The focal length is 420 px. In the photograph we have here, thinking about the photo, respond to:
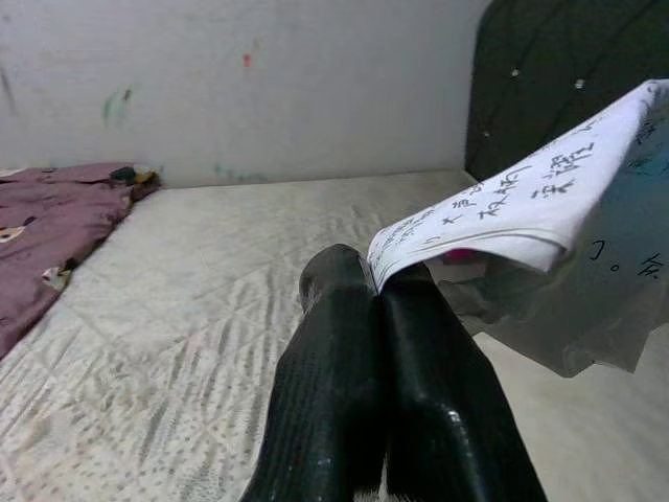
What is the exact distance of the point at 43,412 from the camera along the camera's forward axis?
0.595 meters

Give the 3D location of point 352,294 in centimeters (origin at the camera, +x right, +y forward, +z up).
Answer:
(0.3, 7.0, -0.7)

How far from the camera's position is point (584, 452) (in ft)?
1.167

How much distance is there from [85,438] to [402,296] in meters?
0.633

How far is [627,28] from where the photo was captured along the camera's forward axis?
0.695 meters

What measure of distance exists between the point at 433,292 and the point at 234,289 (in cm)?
80.0

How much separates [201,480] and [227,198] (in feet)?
2.882

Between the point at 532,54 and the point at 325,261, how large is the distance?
3.462 feet

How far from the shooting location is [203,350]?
2.266 ft

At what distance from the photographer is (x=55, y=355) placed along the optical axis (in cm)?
69.9

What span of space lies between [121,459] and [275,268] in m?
0.457

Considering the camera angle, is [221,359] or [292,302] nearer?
[221,359]

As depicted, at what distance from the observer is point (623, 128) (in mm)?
73

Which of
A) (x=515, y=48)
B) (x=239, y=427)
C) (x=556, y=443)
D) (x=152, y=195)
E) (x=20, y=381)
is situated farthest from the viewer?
(x=152, y=195)

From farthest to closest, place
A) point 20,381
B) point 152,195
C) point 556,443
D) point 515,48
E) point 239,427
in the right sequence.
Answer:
point 152,195, point 515,48, point 20,381, point 239,427, point 556,443

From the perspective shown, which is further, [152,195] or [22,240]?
[152,195]

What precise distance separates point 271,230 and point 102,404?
21.67 inches

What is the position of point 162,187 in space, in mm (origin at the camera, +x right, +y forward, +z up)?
(-539, 1355, 194)

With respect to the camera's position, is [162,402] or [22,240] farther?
[22,240]

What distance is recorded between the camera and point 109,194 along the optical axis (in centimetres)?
119.9

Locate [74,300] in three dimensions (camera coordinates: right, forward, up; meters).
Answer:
(-0.504, 0.836, -0.102)

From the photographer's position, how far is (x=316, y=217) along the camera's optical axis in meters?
1.116

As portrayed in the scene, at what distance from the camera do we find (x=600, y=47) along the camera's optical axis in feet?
2.459
